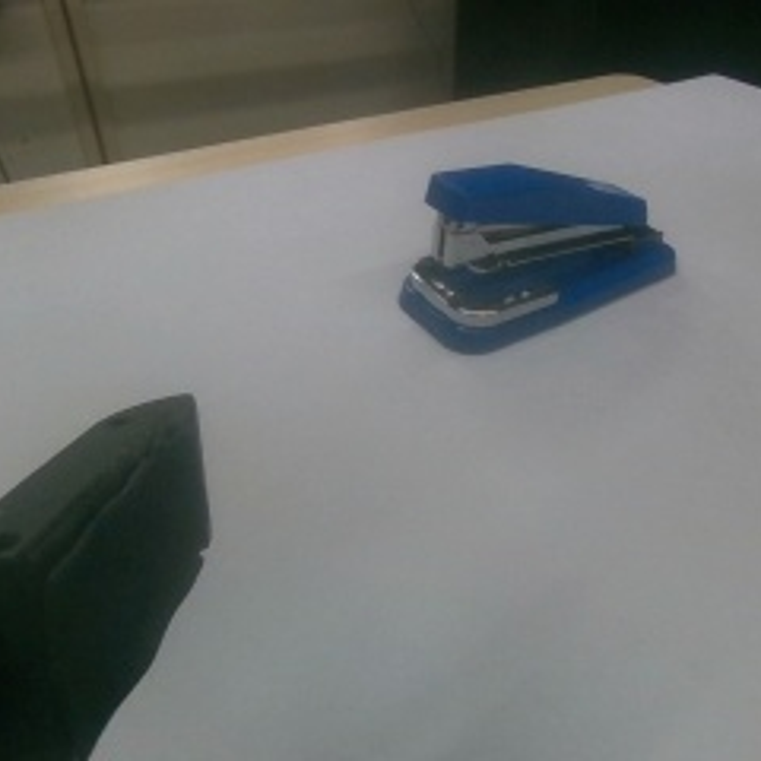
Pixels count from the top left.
<question>Edge to edge, how wide is the blue stapler, in millimetres? Number only.</question>
<answer>70</answer>
<question>How long does the blue stapler measure from end to end, in millimetres? Number only.</question>
<answer>111</answer>
<question>camera to the blue stapler distance pls
In millimetres, please. Number only.</question>
<answer>298</answer>
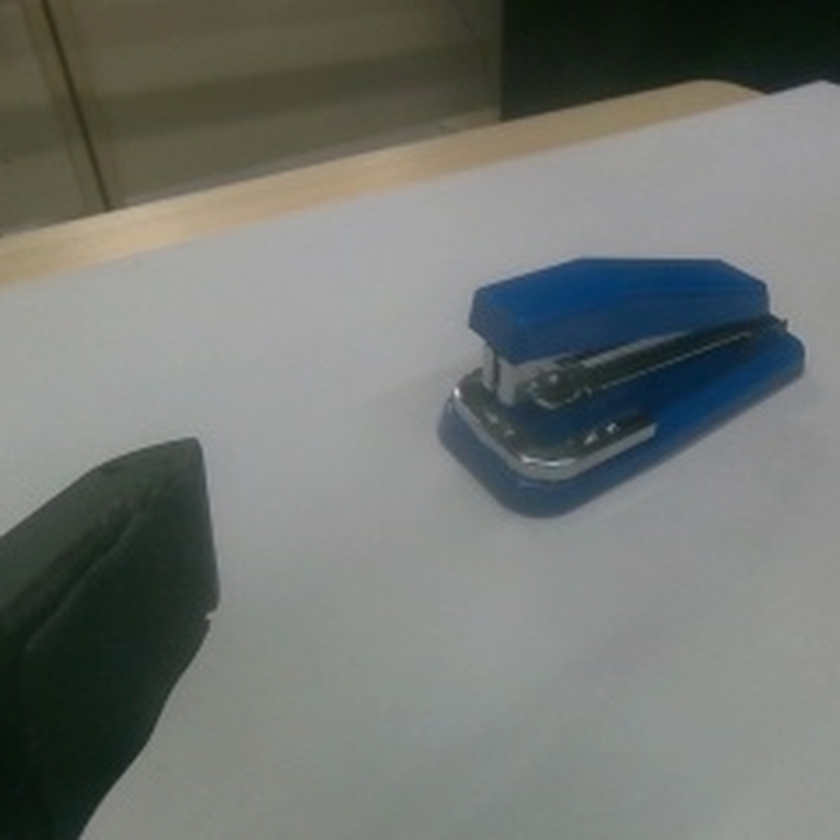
<question>camera to the blue stapler distance pls
In millimetres, please. Number only.</question>
<answer>242</answer>
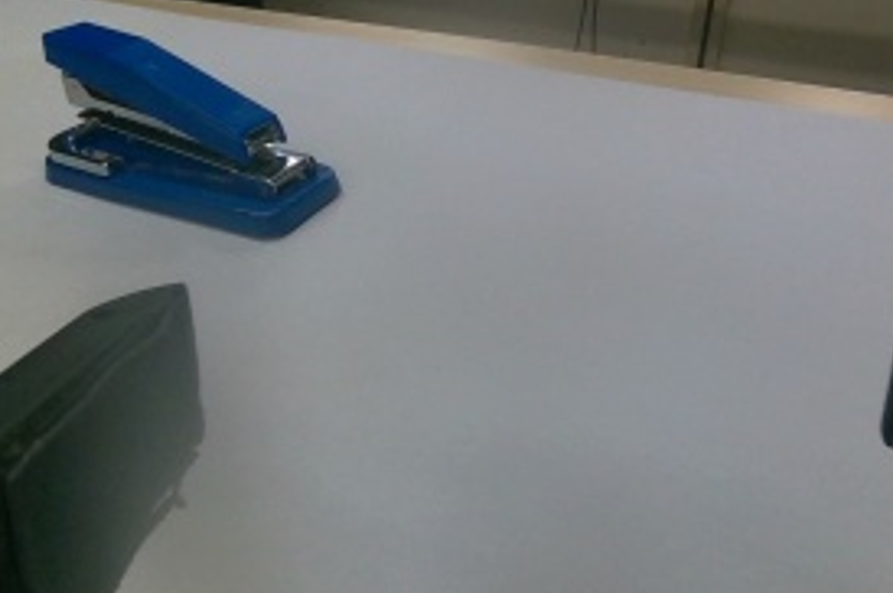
<question>camera to the blue stapler distance pls
In millimetres, please. Number only.</question>
<answer>290</answer>
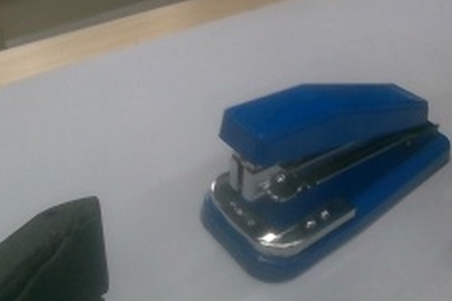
<question>camera to the blue stapler distance pls
In millimetres, please. Number only.</question>
<answer>178</answer>
